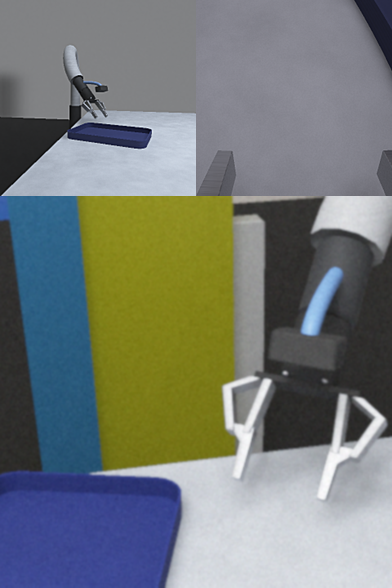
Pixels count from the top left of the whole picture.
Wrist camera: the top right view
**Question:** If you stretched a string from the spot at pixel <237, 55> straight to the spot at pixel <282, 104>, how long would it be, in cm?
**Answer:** 4.6 cm

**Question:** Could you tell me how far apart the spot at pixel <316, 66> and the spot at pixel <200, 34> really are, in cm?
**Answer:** 8.5 cm

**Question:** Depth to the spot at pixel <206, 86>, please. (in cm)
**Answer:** 15.0 cm

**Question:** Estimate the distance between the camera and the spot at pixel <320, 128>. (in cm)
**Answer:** 14.5 cm

